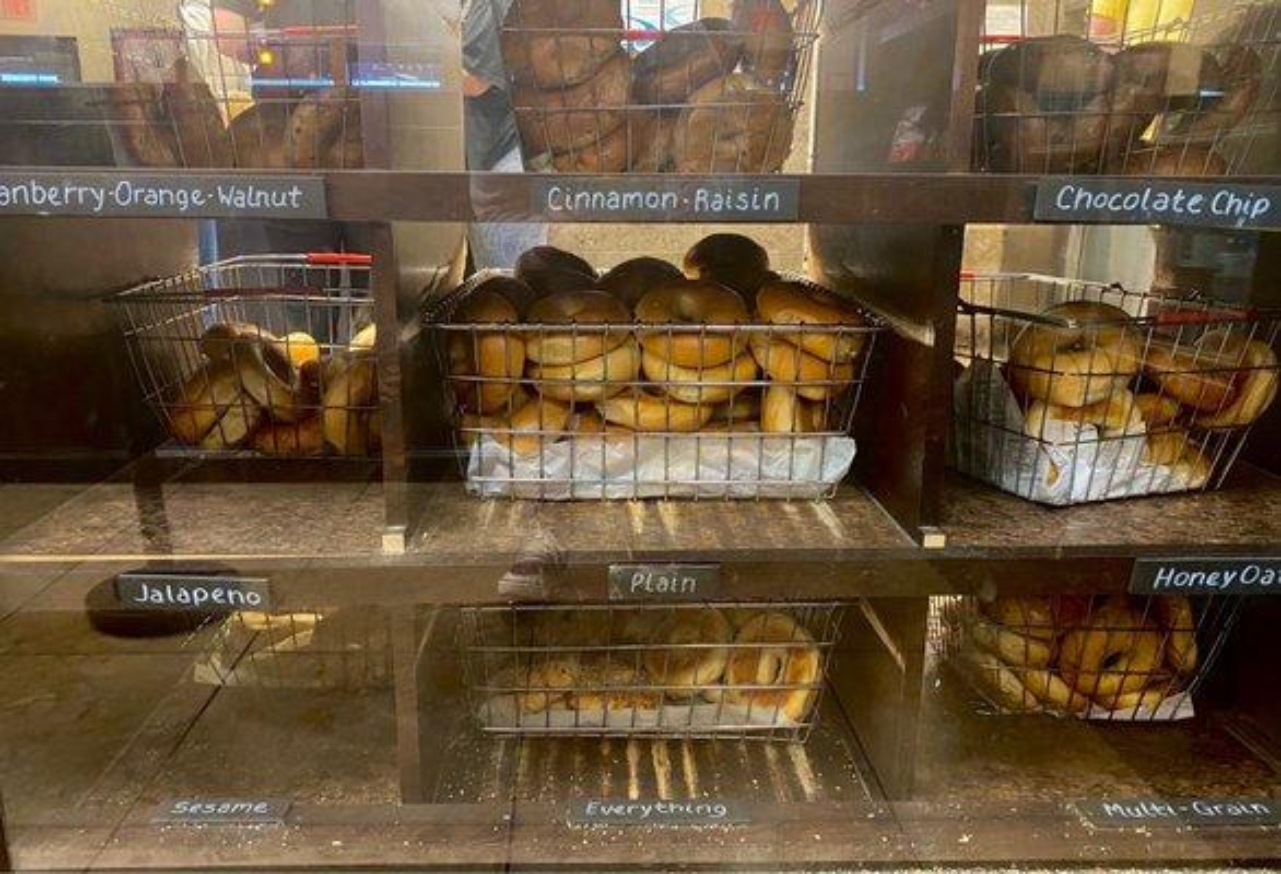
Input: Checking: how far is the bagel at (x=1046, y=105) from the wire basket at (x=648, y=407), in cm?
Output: roughly 45 centimetres
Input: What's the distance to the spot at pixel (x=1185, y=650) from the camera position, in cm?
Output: roughly 135 centimetres
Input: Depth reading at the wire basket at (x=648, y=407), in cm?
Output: roughly 122 centimetres
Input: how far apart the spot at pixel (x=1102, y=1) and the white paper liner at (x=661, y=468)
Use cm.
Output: roughly 62 centimetres
